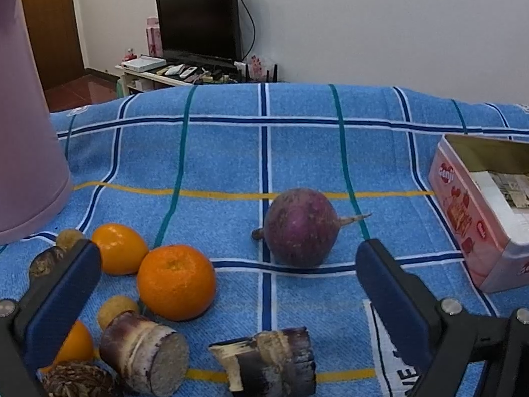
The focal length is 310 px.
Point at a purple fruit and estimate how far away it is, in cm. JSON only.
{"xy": [301, 222], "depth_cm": 17.6}
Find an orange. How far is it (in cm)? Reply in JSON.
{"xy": [176, 280], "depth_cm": 15.6}
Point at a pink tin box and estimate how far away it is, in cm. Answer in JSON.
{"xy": [471, 201], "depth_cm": 17.5}
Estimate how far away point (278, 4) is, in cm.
148.4
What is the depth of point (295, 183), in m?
0.270
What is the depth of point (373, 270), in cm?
9.1
